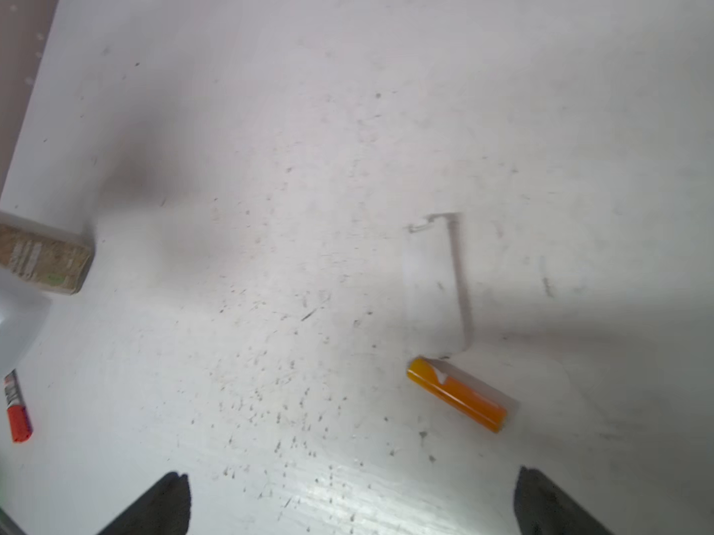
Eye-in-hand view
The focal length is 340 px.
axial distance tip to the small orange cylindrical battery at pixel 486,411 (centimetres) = 4.2
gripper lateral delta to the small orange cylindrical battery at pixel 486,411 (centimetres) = right: 5.6
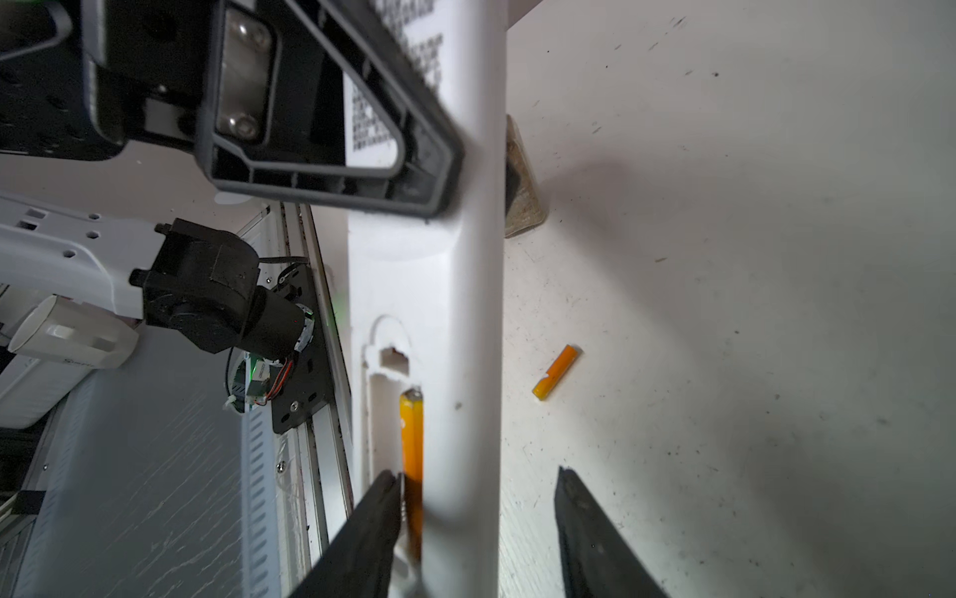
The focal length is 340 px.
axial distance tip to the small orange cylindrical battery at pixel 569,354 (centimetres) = 14.0
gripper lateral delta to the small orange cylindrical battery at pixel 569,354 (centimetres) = right: 7.1
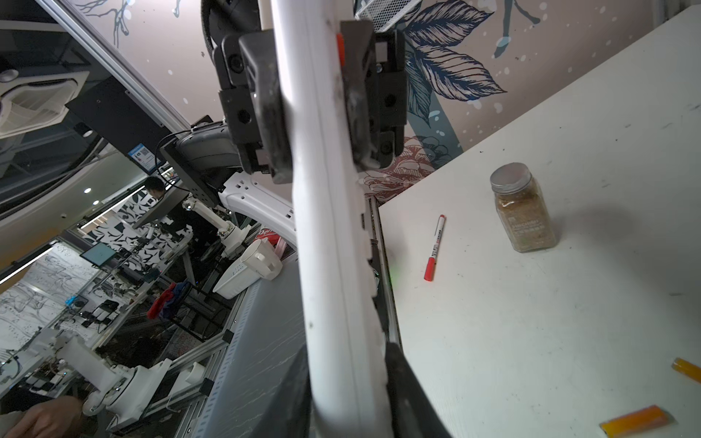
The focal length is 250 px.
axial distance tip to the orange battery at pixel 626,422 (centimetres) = 4.2
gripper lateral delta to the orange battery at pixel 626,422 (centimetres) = right: 22.5
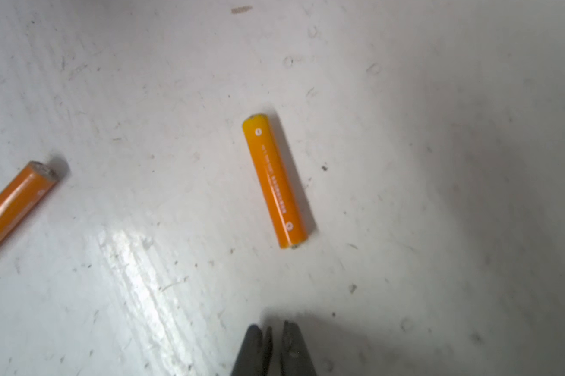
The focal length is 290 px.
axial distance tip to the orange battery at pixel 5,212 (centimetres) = 2.5
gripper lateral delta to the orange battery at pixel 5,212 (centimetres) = left: 9.3
